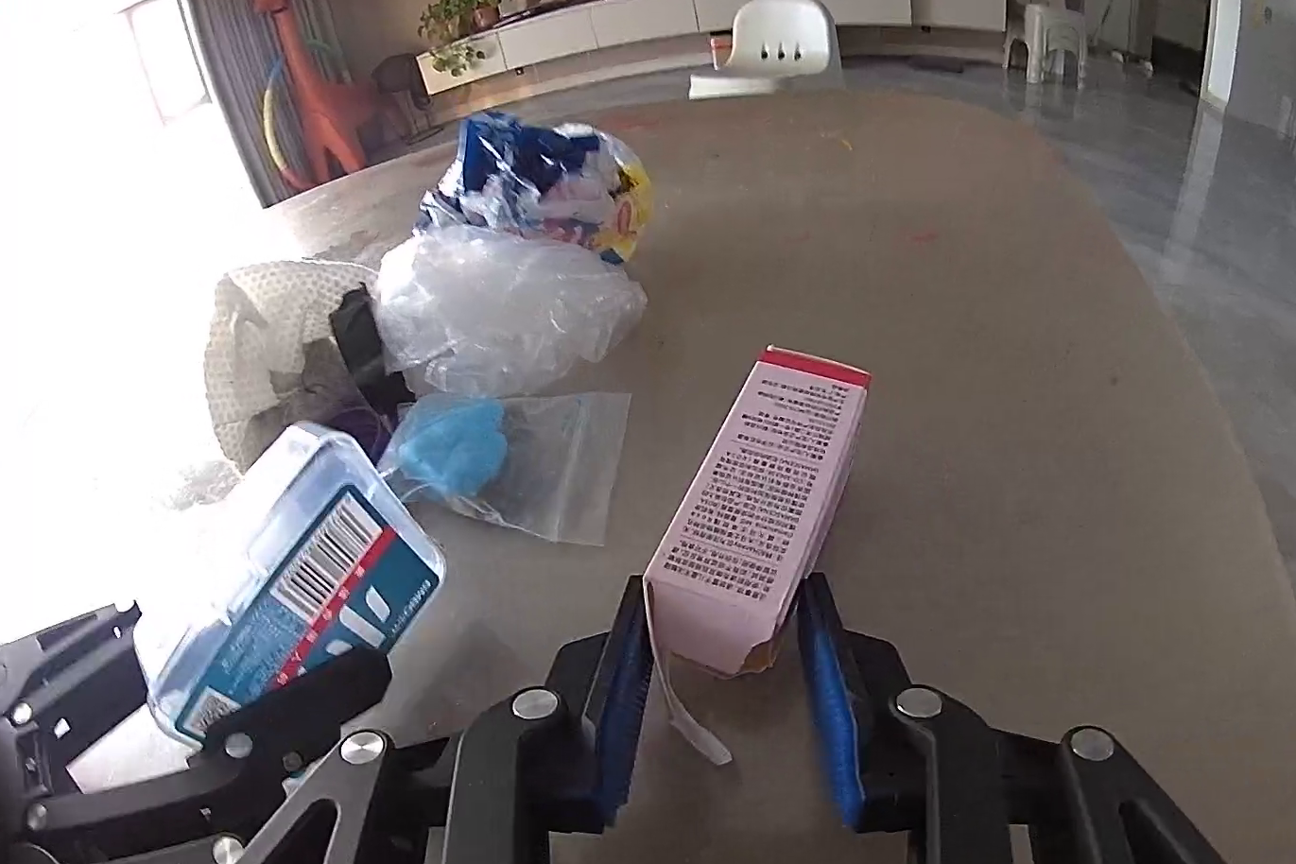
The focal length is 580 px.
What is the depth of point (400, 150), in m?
2.293
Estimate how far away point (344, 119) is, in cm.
204.3
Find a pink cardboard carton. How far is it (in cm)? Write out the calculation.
Position in the image: (762, 510)
Edges: (694, 479), (823, 541)
Apparent size = sqrt((823 - 694)^2 + (541 - 479)^2) = 143 px
Real size: about 3.1 cm
Depth = focal length * real size / apparent size = 580 * 3.1 / 143 = 12.6 cm
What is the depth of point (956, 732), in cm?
7.3
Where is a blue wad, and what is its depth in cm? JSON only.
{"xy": [455, 445], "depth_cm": 16.8}
